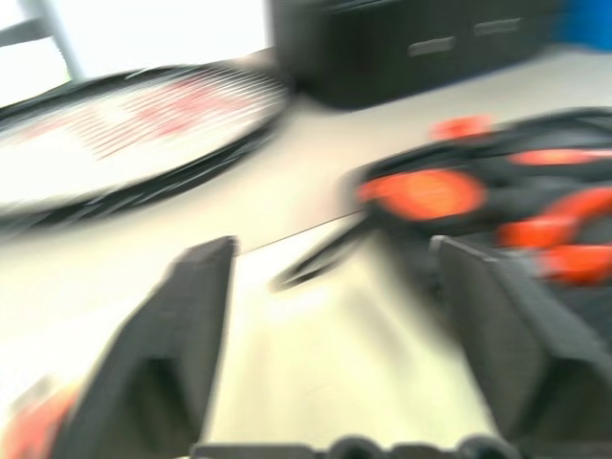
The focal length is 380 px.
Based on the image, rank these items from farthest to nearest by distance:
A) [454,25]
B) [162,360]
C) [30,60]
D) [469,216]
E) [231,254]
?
[30,60] → [454,25] → [469,216] → [231,254] → [162,360]

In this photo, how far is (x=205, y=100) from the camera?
40.4 centimetres

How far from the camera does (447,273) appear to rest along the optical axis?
3.92 inches

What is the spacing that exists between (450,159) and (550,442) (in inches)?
8.52

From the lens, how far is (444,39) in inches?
14.86

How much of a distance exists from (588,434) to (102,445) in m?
0.075

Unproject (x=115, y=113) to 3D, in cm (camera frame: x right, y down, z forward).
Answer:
(-20.1, -12.5, 39.4)

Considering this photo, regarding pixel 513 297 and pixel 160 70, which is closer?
pixel 513 297

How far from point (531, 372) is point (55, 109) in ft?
1.455

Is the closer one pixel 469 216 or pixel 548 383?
pixel 548 383

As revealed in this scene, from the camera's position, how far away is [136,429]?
0.060m

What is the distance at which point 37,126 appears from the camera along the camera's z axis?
0.365 metres

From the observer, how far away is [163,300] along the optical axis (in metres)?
0.072

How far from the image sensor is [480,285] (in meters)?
0.081

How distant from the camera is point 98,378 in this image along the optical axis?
60mm

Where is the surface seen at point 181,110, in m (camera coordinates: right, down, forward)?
(-0.131, -0.127, 0.392)

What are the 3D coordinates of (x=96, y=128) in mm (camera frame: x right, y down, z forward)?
(-208, -102, 370)

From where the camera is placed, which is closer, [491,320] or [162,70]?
[491,320]

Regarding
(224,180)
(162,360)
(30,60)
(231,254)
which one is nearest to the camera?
(162,360)

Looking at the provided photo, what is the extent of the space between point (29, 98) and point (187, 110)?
0.149 m

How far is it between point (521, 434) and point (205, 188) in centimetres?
25.7

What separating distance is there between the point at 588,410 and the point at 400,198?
0.163 meters

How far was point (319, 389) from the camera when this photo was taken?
161 millimetres
